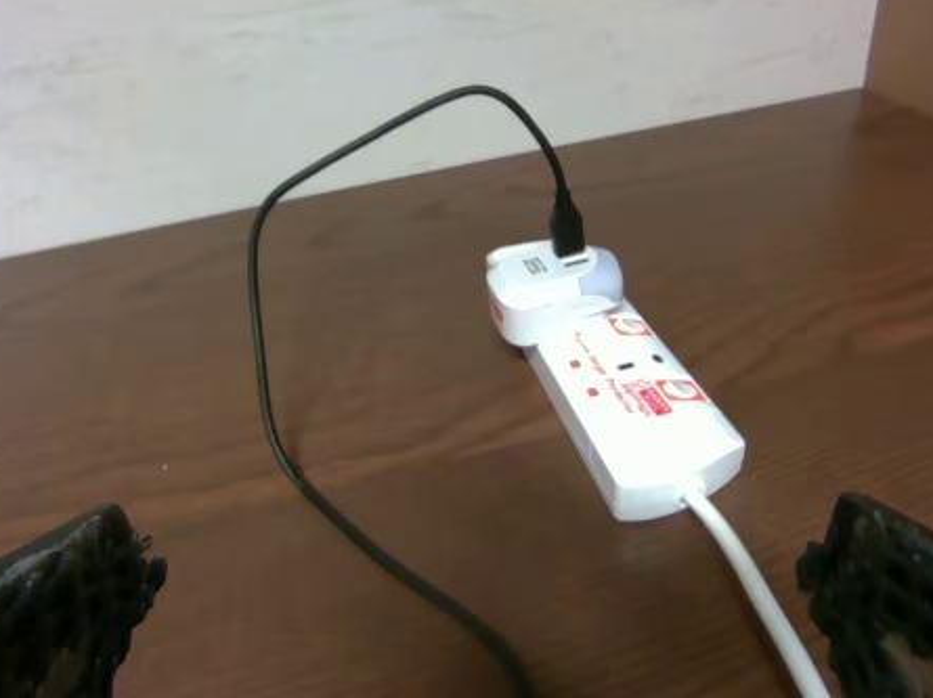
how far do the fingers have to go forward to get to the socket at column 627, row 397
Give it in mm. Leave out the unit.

193

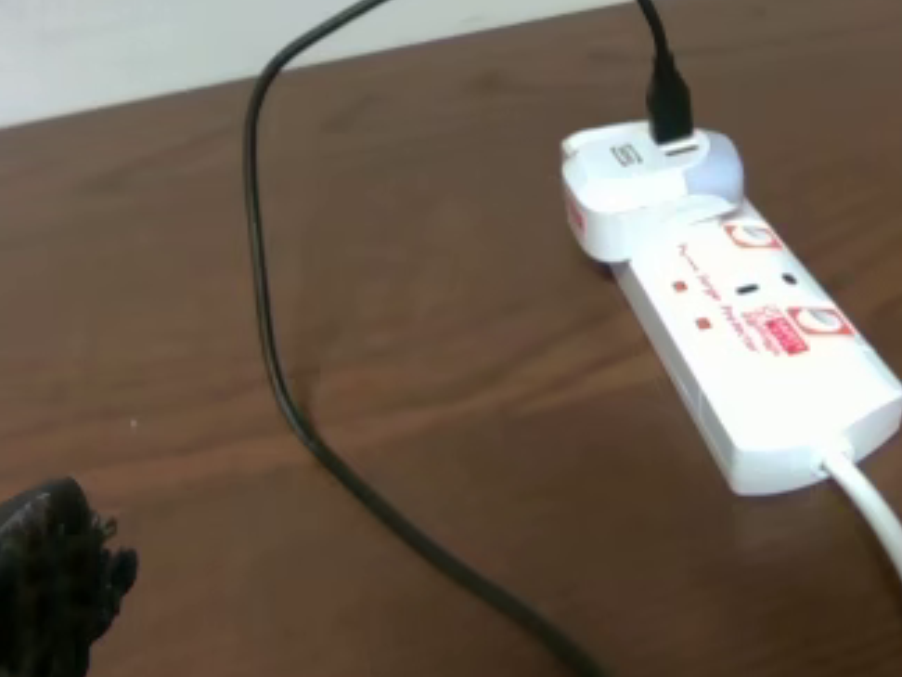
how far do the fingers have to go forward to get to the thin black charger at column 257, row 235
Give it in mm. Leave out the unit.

308

